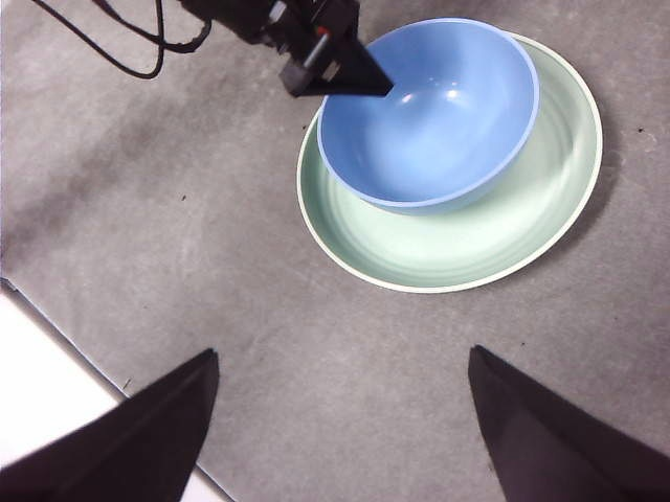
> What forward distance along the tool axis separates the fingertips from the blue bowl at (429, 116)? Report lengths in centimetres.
25.7 centimetres
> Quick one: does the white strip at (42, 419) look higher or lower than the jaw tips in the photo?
lower
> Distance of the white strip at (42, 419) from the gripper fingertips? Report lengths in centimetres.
35.9 centimetres
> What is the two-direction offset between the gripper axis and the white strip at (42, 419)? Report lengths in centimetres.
left: 23.7 centimetres, down: 18.7 centimetres
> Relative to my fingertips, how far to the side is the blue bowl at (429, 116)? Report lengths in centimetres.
right: 6.3 centimetres
